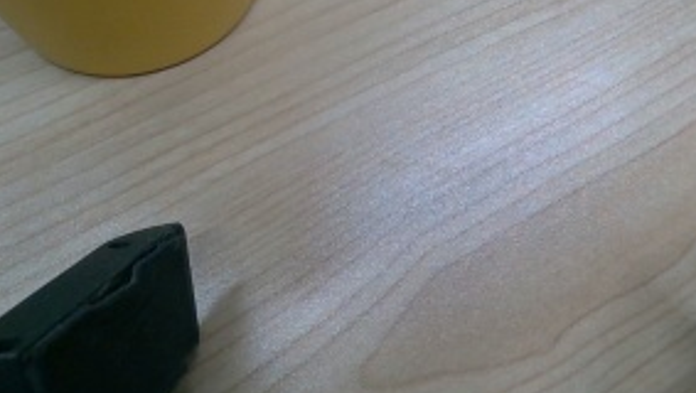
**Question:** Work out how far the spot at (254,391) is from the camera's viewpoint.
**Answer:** 9 cm

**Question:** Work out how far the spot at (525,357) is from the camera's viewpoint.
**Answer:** 9 cm

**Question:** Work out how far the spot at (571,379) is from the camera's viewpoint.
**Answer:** 9 cm

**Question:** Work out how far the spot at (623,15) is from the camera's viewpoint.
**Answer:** 13 cm

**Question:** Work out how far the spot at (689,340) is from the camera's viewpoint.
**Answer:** 9 cm

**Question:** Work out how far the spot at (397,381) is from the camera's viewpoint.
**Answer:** 9 cm

